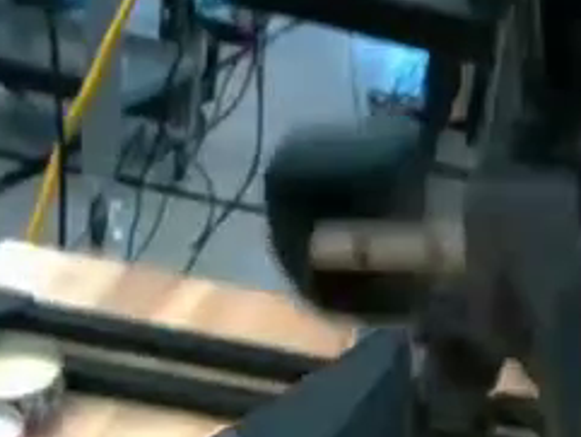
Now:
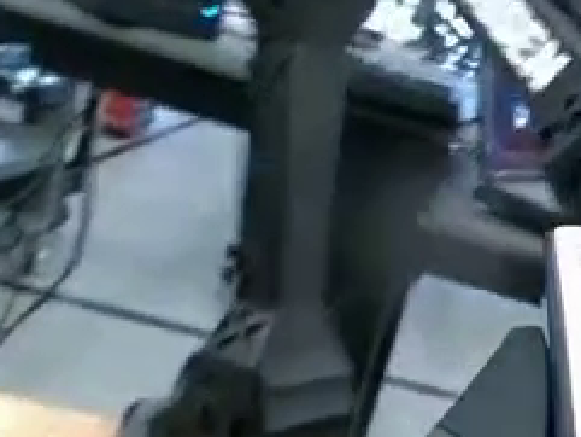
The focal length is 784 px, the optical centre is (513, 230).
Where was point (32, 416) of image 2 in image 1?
[282, 307]
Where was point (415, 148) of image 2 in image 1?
hidden
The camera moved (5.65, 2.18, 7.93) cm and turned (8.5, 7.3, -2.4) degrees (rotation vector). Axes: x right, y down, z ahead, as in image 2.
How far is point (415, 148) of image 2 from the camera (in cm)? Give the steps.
Same point in image 1: hidden, so can't triangulate
Depth: about 70.6 cm
